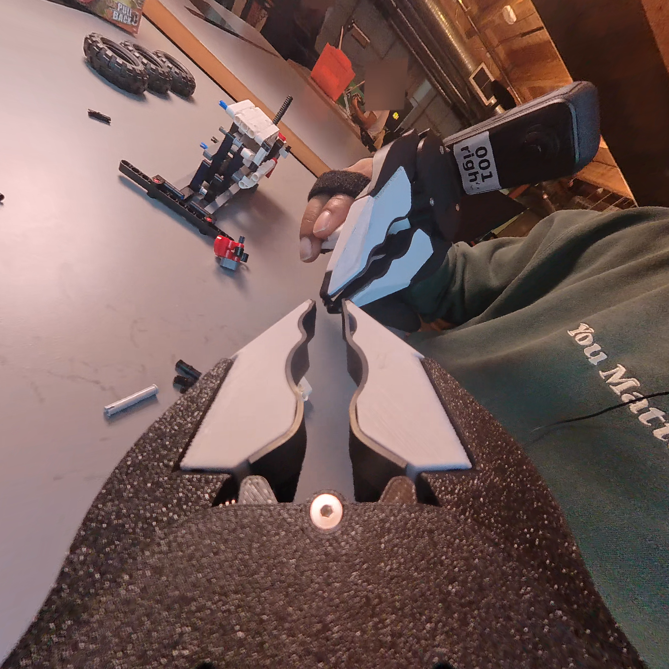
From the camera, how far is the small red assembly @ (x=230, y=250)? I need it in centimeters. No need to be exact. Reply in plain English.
In camera coordinates, the small red assembly @ (x=230, y=250) has a depth of 25 centimetres.
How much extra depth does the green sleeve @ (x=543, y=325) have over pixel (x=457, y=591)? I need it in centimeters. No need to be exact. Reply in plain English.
In this image, the green sleeve @ (x=543, y=325) is behind pixel (x=457, y=591) by roughly 24 centimetres.
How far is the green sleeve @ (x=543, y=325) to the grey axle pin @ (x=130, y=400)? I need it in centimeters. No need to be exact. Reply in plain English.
A string stretched from the green sleeve @ (x=543, y=325) to the grey axle pin @ (x=130, y=400) would measure 35 centimetres.
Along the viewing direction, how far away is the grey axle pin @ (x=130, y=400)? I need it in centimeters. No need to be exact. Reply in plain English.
In this image, the depth of the grey axle pin @ (x=130, y=400) is roughly 14 centimetres.
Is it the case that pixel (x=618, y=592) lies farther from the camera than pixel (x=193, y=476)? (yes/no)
yes
